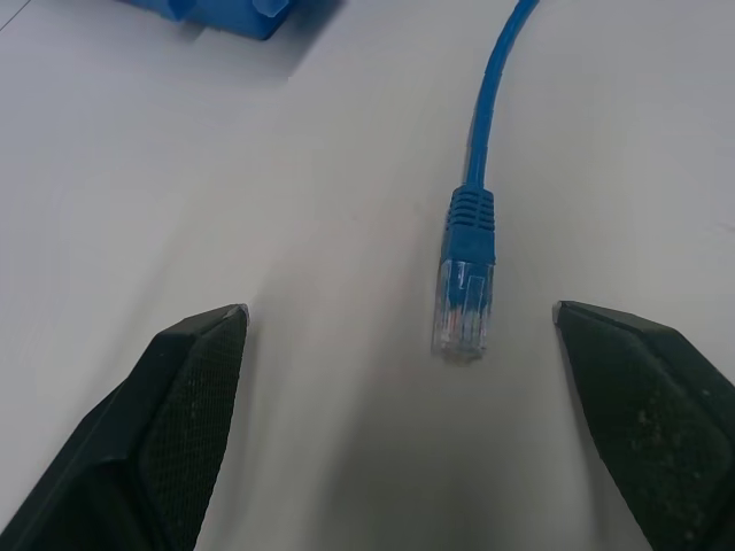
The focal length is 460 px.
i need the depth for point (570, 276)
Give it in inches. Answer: The z-distance from the camera to point (570, 276) is 4 inches.
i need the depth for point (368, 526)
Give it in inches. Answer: The z-distance from the camera to point (368, 526) is 3 inches.
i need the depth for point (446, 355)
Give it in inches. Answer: The z-distance from the camera to point (446, 355) is 4 inches.
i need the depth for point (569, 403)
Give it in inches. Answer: The z-distance from the camera to point (569, 403) is 4 inches.
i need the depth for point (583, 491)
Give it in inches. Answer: The z-distance from the camera to point (583, 491) is 3 inches.
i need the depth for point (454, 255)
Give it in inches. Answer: The z-distance from the camera to point (454, 255) is 4 inches.
